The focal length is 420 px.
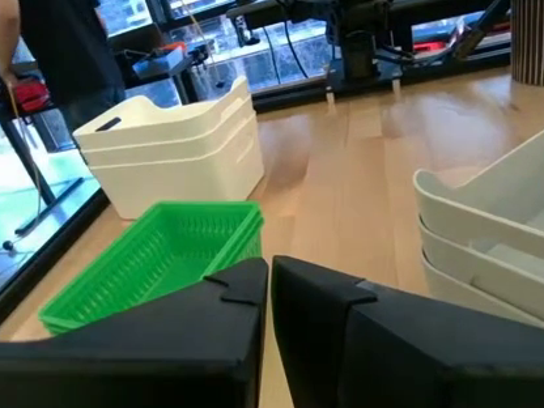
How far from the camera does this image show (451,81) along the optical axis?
2.083 feet

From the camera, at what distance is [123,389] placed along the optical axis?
35mm

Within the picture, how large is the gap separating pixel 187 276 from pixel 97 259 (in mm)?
85

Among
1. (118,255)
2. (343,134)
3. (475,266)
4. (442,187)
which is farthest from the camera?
(343,134)

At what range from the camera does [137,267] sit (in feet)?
1.207

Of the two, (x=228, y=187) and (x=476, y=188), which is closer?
(x=476, y=188)

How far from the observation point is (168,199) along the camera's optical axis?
1.625ft

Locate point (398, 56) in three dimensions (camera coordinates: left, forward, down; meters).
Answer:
(-0.199, 0.695, -0.234)

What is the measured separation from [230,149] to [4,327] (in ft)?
0.961

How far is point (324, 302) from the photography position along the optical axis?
0.066 m

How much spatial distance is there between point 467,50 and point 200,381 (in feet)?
2.399

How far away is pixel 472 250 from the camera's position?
0.715ft

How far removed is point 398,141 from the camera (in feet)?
1.663

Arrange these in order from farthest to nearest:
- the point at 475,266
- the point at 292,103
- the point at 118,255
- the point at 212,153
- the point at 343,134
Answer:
1. the point at 292,103
2. the point at 343,134
3. the point at 212,153
4. the point at 118,255
5. the point at 475,266

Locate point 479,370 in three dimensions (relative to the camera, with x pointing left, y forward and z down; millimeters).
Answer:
(-18, 40, 15)

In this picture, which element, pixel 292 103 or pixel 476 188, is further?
pixel 292 103

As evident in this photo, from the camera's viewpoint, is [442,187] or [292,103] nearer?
[442,187]

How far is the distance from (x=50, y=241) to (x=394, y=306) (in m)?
0.504

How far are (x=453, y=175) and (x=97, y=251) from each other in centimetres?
39.1

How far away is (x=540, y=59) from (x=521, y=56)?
24mm

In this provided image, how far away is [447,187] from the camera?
10.50 inches

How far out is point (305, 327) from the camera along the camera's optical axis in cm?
7.3

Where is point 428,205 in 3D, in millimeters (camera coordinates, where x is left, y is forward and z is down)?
(-80, 226, 1)
